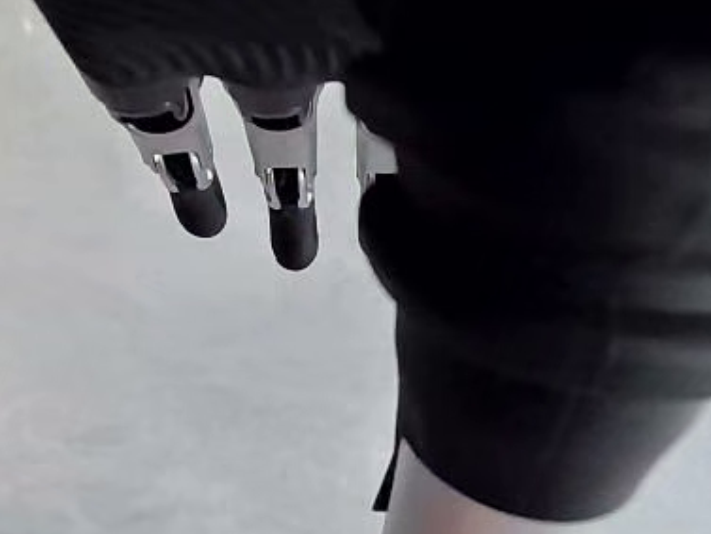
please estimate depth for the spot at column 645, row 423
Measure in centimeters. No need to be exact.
Around 6 centimeters

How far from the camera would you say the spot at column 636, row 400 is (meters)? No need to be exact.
Around 0.06 meters

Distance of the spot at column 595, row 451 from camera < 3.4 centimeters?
No

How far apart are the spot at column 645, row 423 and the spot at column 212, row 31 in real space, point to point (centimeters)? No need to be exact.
Around 7 centimeters

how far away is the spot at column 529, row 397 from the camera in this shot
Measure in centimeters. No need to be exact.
Around 6 centimeters

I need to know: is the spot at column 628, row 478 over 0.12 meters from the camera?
No

